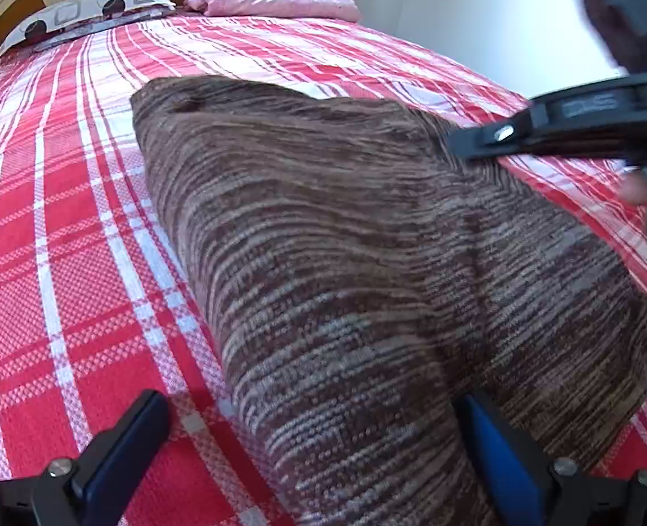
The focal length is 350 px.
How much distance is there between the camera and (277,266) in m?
0.092

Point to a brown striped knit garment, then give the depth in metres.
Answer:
(349, 261), 0.102 metres

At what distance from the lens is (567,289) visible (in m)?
0.128

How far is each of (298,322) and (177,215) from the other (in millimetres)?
65

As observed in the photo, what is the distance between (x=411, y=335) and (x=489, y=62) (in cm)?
190.0

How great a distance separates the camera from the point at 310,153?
0.149 metres

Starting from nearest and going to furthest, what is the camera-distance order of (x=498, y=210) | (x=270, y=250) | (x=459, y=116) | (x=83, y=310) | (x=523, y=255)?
1. (x=270, y=250)
2. (x=83, y=310)
3. (x=523, y=255)
4. (x=498, y=210)
5. (x=459, y=116)

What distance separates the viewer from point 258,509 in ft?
0.274

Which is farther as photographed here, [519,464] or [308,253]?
[308,253]

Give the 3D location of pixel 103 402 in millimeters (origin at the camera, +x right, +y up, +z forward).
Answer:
(-77, -47, 95)

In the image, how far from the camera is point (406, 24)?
1746 millimetres

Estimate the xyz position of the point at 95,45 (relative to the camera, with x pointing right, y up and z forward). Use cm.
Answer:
(-53.3, 54.3, 56.7)

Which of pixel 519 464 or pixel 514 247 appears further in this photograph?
pixel 514 247

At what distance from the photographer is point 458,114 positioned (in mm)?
364

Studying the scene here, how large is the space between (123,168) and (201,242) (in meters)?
0.137

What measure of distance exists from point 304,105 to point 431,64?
59.0cm

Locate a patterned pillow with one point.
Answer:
(84,13)

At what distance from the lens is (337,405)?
0.241 feet

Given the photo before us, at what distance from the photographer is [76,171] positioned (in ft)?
0.598
